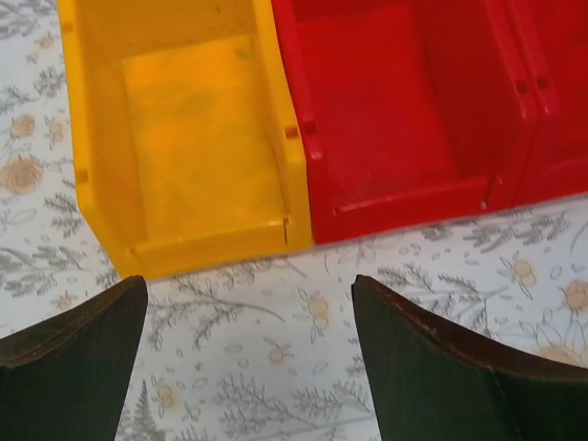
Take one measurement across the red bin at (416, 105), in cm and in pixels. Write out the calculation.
True span: about 12.0 cm
Opposite edges: (296, 110), (525, 68)
Apparent span = sqrt((525 - 296)^2 + (110 - 68)^2) = 233 px
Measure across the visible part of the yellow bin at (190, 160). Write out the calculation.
True span: about 11.8 cm
Opposite edges: (74, 130), (292, 108)
Apparent span = sqrt((292 - 74)^2 + (130 - 108)^2) = 219 px
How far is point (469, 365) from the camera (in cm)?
7.1
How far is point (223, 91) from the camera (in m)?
0.30
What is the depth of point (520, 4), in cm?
21.5
